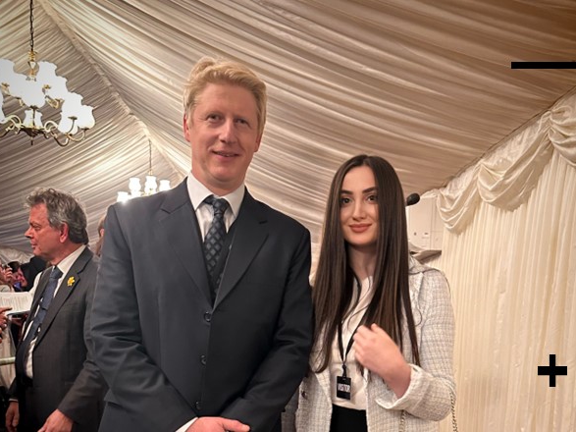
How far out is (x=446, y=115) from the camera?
2895 millimetres

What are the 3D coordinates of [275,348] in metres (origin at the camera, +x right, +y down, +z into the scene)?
(-0.03, 0.33, 1.37)

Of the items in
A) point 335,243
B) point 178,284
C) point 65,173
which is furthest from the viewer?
point 65,173

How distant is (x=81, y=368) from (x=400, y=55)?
1956 millimetres

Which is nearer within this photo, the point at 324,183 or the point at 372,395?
the point at 372,395

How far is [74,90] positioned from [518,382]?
6.08m

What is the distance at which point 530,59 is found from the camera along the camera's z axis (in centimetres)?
215

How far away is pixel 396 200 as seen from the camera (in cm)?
155

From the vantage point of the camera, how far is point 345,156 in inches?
158

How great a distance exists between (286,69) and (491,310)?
188 centimetres

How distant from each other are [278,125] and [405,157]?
36.8 inches

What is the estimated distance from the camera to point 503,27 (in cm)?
199

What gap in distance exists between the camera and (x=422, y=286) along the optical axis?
1.54 metres

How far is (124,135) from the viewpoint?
27.4 ft

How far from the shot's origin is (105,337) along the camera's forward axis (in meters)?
1.28

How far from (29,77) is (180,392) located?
3822 mm

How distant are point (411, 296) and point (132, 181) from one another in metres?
6.00

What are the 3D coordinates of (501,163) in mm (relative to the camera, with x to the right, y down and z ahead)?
(1239, -304, 3165)

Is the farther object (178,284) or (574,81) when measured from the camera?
(574,81)

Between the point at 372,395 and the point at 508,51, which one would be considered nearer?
the point at 372,395

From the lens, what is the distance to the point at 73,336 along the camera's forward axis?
92.4 inches

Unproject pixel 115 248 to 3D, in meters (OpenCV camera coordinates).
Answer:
(-0.42, 0.08, 1.35)

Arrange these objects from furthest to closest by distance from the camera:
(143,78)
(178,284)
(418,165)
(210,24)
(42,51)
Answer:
(42,51) → (143,78) → (418,165) → (210,24) → (178,284)
